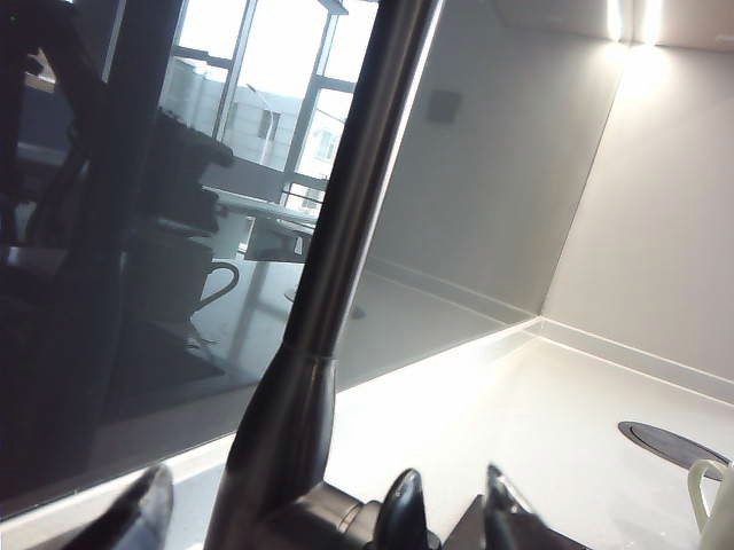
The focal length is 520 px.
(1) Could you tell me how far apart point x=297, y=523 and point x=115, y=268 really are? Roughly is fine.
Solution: 13 cm
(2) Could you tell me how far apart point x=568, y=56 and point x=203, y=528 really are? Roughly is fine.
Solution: 80 cm
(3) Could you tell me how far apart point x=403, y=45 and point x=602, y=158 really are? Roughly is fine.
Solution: 117 cm
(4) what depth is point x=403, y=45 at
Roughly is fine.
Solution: 20 cm
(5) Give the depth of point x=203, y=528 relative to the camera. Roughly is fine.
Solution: 30 cm
